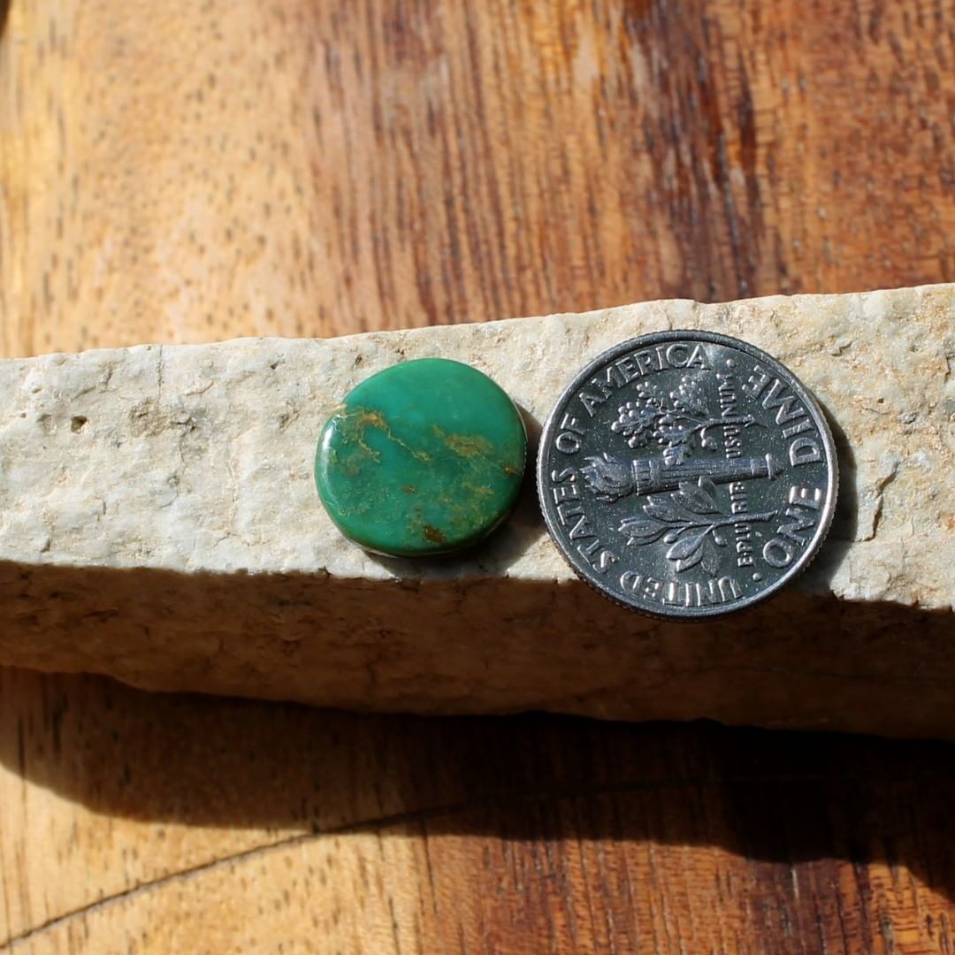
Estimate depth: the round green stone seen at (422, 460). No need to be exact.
around 0.11 m

